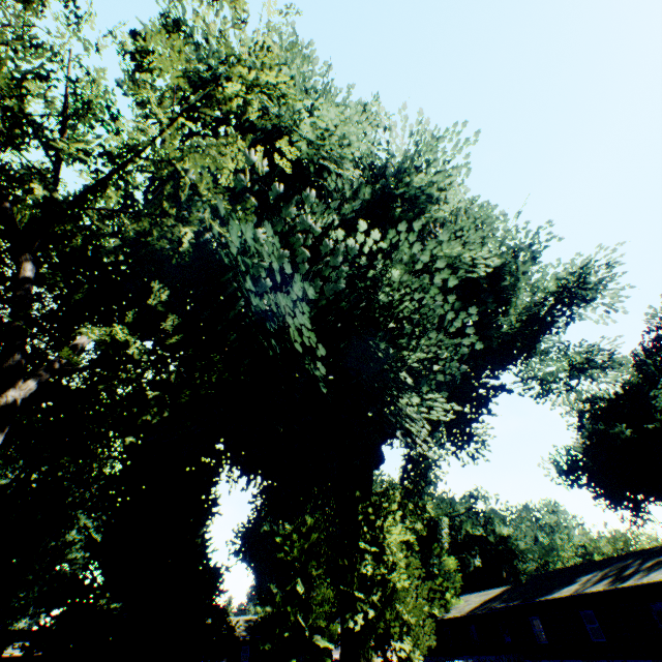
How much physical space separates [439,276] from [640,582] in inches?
913

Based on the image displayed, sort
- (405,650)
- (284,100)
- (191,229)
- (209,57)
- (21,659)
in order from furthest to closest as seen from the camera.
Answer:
(21,659)
(209,57)
(405,650)
(191,229)
(284,100)

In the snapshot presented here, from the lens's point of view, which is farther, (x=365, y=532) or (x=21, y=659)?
(x=21, y=659)

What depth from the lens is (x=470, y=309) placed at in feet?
47.6

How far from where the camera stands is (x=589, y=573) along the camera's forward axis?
2569cm

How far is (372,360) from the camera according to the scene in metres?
16.0

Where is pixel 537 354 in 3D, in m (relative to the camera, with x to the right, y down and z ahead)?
(17.44, 1.97, 27.97)

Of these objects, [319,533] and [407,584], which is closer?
[407,584]

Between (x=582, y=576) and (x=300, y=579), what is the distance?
93.2 feet

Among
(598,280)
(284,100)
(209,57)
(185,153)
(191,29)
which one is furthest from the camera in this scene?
(598,280)

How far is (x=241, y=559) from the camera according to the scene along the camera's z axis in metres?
70.7

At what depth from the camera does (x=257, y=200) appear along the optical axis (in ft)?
56.1

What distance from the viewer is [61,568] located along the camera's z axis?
37.4m

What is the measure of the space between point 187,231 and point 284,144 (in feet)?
13.1

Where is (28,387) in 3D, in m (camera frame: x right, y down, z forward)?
(-6.82, 1.27, 7.46)

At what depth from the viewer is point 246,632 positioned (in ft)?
153

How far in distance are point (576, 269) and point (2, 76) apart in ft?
103

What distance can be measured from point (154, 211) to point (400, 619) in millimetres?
16624

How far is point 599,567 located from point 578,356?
1665cm

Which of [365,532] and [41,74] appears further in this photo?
[365,532]

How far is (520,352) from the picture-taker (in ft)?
91.9

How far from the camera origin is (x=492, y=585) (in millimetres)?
52812

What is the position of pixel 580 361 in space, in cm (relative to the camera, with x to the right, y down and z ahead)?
(1968, 240, 2608)
